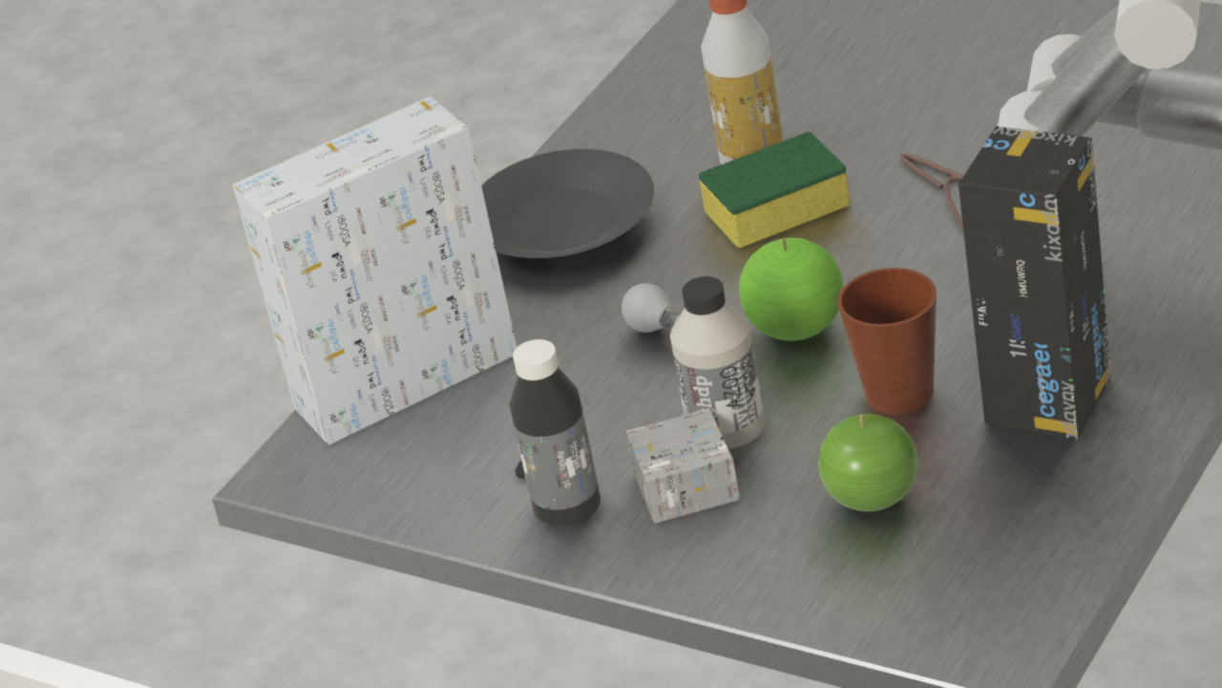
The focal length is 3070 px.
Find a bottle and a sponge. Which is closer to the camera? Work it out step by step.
Bottle: at (552, 438), depth ≈ 217.7 cm
Sponge: at (774, 189), depth ≈ 246.0 cm
Comparison: 217.7 < 246.0
Closer to the camera: bottle
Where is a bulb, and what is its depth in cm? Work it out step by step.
Position in the image: (648, 309)
Edge pixels: (632, 327), (665, 294)
Size in pixels = √((665 - 632)² + (327 - 294)²) = 47 px
Physical size ≈ 3.6 cm
Depth = focal length · physical size / size in pixels = 3070 · 3.6 / 47 = 235.1 cm
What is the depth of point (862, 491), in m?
2.146
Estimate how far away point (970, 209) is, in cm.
212.5
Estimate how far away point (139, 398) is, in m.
3.955
